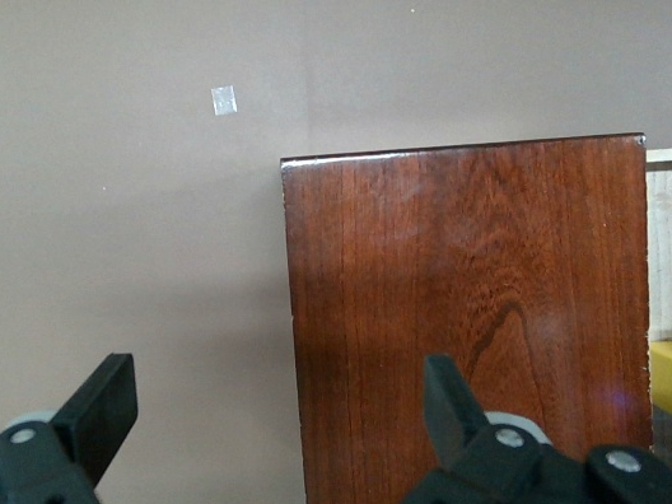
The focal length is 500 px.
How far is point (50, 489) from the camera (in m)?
0.086
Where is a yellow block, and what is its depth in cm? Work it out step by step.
Position in the image: (666, 357)
Opposite edges: (667, 341), (667, 411)
Apparent size = 411 - 341 = 70 px
True size: about 5.9 cm
Depth = focal length * true size / apparent size = 500 * 5.9 / 70 = 42.1 cm
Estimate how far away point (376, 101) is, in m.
0.551
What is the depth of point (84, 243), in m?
0.560
